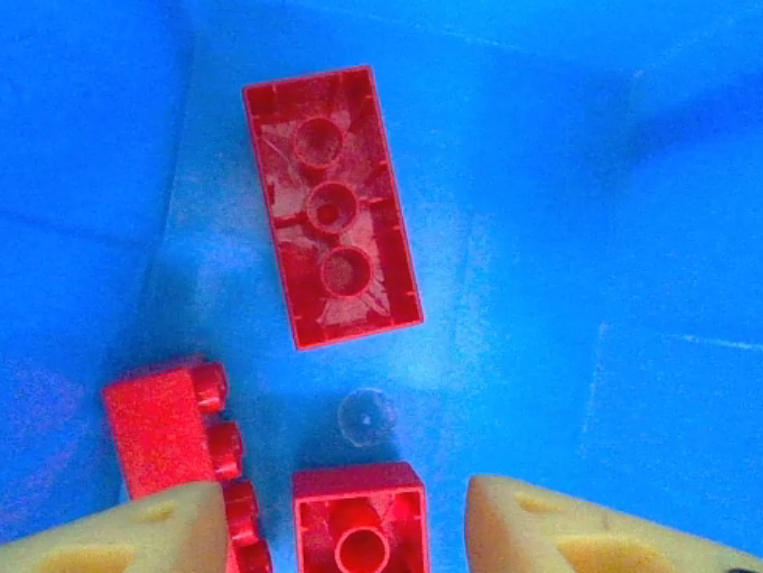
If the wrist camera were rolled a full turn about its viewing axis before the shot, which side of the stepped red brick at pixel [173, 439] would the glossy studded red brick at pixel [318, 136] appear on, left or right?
Right.
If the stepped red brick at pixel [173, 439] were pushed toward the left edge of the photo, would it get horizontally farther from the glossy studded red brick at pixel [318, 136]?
Yes.
